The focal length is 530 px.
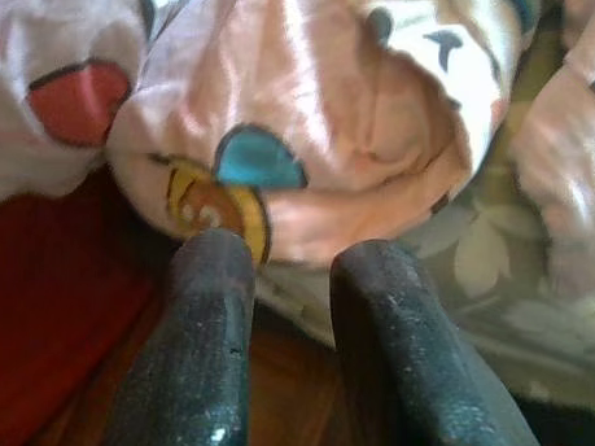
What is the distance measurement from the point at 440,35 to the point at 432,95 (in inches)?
1.18

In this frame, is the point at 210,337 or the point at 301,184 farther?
the point at 301,184

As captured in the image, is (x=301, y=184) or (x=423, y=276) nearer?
(x=423, y=276)

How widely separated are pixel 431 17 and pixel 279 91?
0.084 meters

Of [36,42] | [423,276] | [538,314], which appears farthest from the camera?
[538,314]

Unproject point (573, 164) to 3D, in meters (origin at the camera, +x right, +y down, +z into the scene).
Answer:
(0.126, -0.027, 0.250)

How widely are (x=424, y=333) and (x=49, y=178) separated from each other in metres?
0.314

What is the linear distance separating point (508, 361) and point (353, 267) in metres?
0.357

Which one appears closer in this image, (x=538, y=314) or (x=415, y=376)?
(x=415, y=376)

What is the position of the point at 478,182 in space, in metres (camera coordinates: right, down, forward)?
(0.098, -0.022, 0.295)

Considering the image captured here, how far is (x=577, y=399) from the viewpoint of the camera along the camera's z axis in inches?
16.13

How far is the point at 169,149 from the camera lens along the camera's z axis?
11.53 inches

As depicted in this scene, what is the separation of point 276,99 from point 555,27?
15.6 centimetres

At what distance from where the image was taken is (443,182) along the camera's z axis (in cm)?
26.0

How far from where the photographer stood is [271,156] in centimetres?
27.6

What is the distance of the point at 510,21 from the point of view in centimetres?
27.4

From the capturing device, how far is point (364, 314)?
3.03 inches

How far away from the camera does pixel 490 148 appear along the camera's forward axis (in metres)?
0.286

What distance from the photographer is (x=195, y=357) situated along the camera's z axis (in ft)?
0.196

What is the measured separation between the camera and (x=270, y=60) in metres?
0.277

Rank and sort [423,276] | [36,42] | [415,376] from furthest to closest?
[36,42] → [423,276] → [415,376]

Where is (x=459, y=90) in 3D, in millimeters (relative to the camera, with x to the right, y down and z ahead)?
(75, -62, 252)

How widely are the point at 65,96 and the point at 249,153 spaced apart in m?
0.108
